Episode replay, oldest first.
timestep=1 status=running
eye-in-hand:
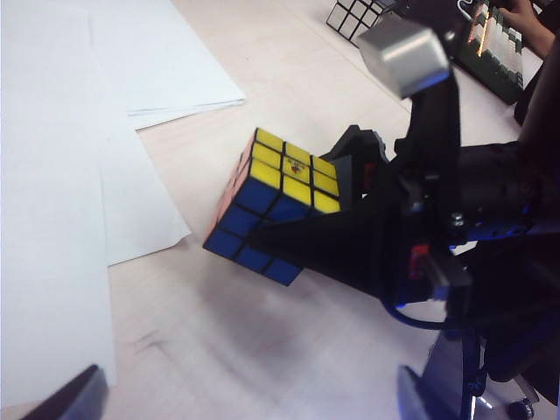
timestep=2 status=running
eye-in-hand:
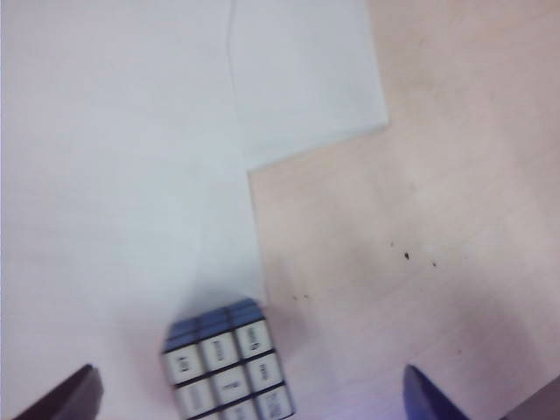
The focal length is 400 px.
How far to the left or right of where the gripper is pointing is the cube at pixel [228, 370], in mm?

left: 23 millimeters

